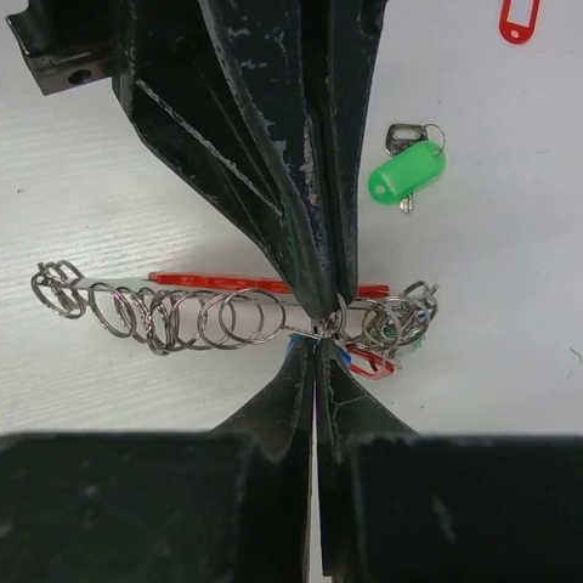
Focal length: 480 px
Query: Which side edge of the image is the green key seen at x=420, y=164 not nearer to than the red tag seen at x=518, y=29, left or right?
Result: right
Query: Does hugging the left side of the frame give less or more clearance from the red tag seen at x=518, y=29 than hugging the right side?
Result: more
